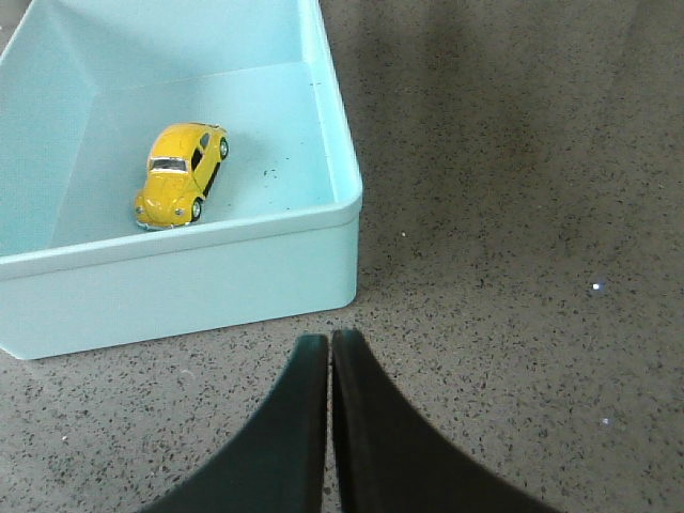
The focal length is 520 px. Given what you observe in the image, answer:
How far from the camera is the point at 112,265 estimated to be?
0.262 metres

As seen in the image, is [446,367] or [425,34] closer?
[446,367]

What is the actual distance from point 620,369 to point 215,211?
0.939 feet

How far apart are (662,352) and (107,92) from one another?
510mm

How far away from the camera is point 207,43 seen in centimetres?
50.3

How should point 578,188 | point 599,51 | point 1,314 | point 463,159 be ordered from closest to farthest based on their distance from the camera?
point 1,314 < point 578,188 < point 463,159 < point 599,51

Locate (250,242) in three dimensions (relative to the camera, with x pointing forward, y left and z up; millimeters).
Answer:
(262, 46, -5)

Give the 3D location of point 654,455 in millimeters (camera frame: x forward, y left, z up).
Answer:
(261, -154, -110)

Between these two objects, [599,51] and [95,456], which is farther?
[599,51]

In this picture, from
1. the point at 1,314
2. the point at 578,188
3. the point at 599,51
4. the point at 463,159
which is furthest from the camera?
the point at 599,51

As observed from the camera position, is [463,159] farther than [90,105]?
No

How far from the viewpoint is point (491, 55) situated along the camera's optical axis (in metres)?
0.504

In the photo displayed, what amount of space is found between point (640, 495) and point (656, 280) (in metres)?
0.132

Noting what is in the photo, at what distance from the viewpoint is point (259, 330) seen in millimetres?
328

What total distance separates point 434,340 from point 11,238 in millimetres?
277

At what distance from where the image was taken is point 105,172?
440 millimetres

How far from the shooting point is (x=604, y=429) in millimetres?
271

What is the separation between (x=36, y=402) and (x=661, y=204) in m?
0.420

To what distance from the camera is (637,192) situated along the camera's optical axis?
1.223 ft

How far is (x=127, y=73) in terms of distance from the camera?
1.685 ft

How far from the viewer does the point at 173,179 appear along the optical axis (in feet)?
1.255

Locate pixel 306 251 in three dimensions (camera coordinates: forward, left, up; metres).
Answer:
(0.274, 0.019, -0.010)
